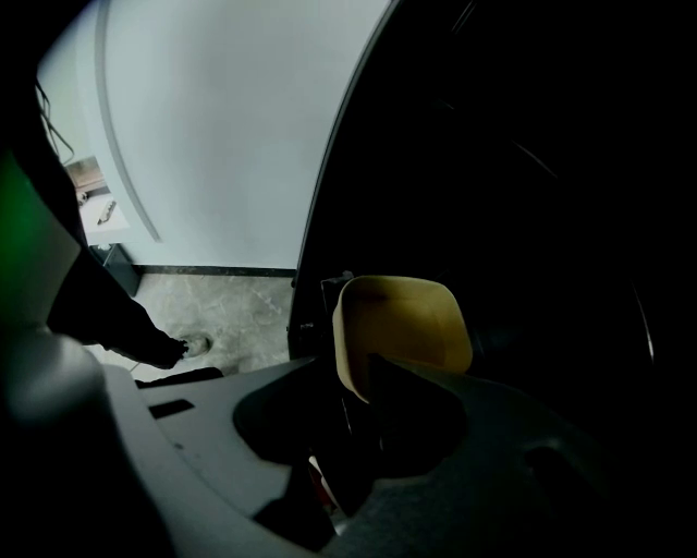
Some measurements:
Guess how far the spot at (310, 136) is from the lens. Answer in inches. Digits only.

13.6

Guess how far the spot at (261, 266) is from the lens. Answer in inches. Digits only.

31.2

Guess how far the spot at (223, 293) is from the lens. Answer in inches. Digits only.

29.6

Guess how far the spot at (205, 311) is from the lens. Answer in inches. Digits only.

26.5

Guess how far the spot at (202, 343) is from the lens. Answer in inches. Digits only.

22.5

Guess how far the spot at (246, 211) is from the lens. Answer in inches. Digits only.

19.8

